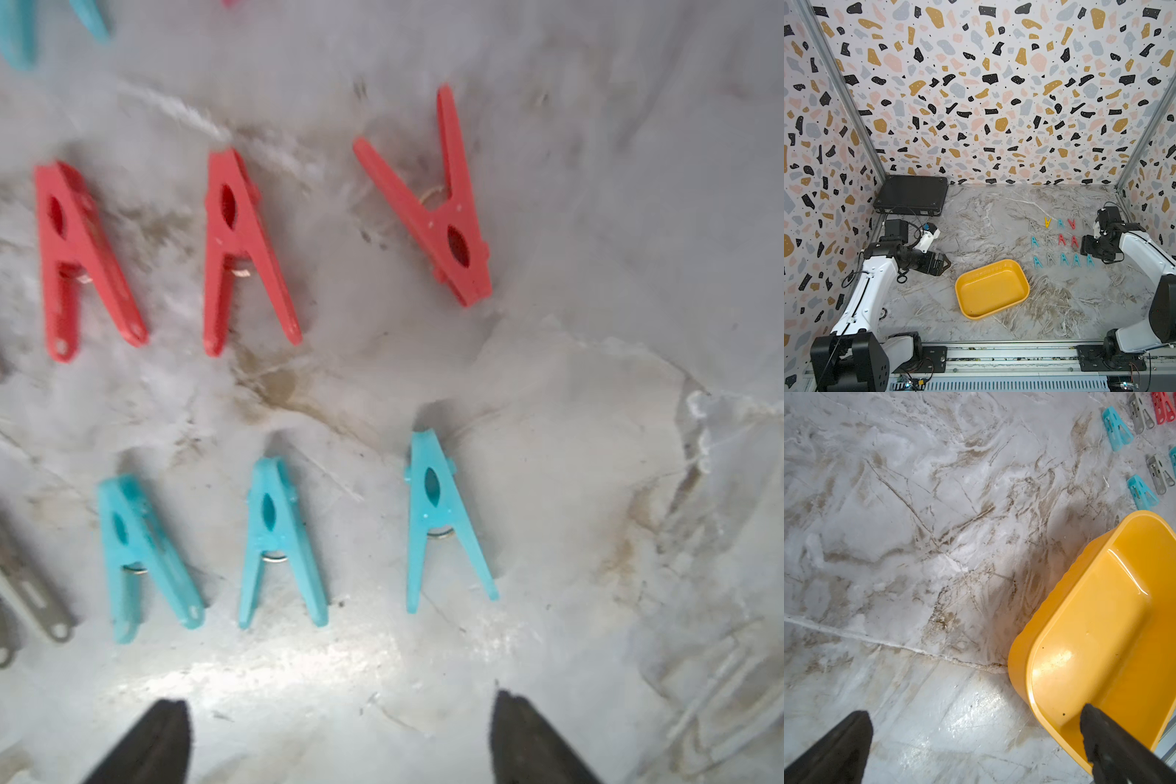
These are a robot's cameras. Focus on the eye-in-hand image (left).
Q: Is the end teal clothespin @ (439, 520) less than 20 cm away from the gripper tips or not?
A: yes
